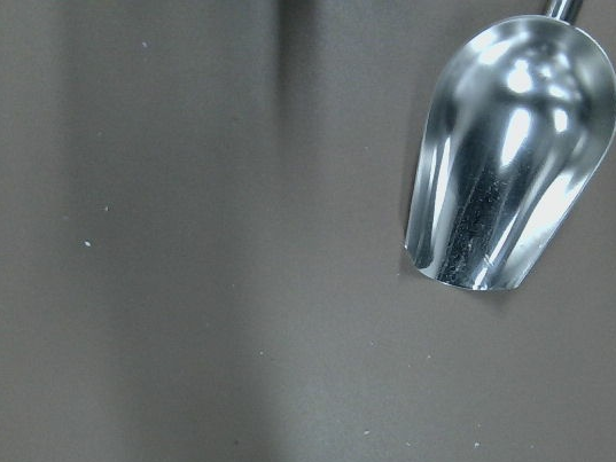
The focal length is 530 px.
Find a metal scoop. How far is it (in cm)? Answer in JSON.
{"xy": [521, 125], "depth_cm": 28.4}
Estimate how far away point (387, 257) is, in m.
0.32
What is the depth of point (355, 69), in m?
0.31
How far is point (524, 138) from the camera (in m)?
0.28
